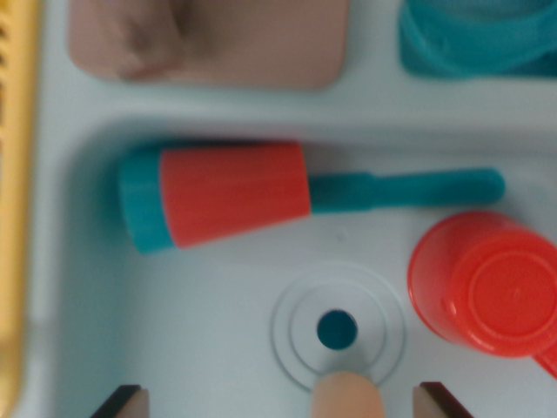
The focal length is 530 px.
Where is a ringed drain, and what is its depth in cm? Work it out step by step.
Position in the image: (337, 329)
Endpoints: (271, 329), (404, 322)
Size in the image = √((404 − 271)² + (329 − 322)²) = 133 px
True size ≈ 5.9 cm
Depth = focal length × true size ÷ size in the image = 530 × 5.9 ÷ 133 = 23.5 cm
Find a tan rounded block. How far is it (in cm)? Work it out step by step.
Position in the image: (209, 39)
Endpoints: (68, 44), (345, 44)
Size in the image = 345 − 68 = 277 px
True size ≈ 8.0 cm
Depth = focal length × true size ÷ size in the image = 530 × 8.0 ÷ 277 = 15.3 cm
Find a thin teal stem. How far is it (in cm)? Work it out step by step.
Position in the image: (409, 191)
Endpoints: (407, 174), (408, 206)
Size in the image = √((408 − 407)² + (206 − 174)²) = 32 px
True size ≈ 1.3 cm
Depth = focal length × true size ÷ size in the image = 530 × 1.3 ÷ 32 = 21.5 cm
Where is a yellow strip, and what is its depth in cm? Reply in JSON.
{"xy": [16, 201], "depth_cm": 17.0}
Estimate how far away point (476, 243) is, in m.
0.19
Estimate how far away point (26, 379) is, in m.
0.17
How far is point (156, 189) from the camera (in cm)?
19.4
